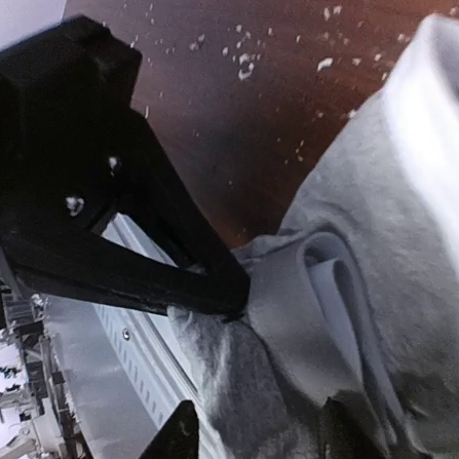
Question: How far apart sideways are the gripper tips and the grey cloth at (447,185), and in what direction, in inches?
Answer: About 1.8 inches to the right, I think.

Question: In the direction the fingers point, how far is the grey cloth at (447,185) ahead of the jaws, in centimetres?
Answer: 1.0 centimetres along the approach axis.

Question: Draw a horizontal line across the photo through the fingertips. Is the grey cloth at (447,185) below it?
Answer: No.

